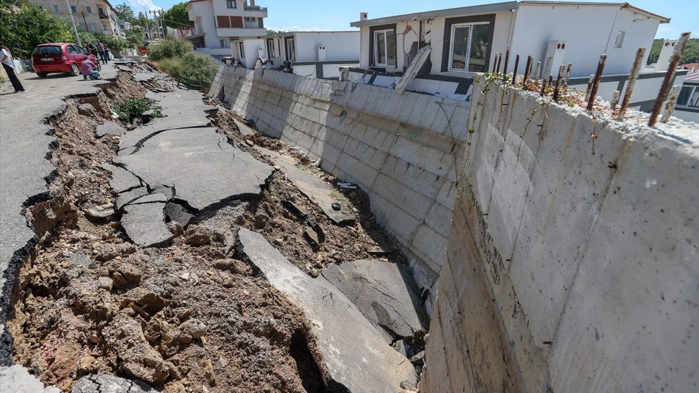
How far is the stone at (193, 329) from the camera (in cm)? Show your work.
Opposite edges: (184, 321), (204, 335)
Physical size ≈ 25.9 cm
Apparent size = sqrt((204 - 184)^2 + (335 - 321)^2) = 24 px
Focal length ≈ 350 px
Distance from the camera = focal length * physical size / apparent size = 350 * 25.9 / 24 = 377.7 cm
